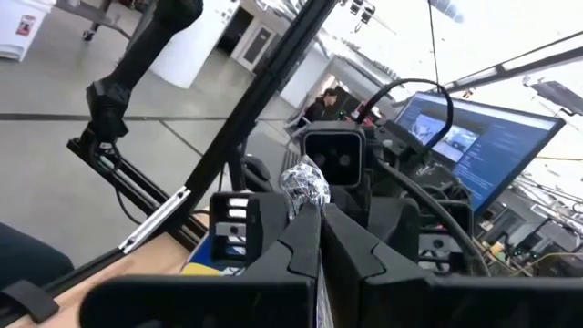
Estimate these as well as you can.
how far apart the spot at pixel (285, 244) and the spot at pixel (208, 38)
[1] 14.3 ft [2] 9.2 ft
1

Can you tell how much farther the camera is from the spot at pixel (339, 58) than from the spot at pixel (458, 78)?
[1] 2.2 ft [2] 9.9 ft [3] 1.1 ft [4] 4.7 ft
4

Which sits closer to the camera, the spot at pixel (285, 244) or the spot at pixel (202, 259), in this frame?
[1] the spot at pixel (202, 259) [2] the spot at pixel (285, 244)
2

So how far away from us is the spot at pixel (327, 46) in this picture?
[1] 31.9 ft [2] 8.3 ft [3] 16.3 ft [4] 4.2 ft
3

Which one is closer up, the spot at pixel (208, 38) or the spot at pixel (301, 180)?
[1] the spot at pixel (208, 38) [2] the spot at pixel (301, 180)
2

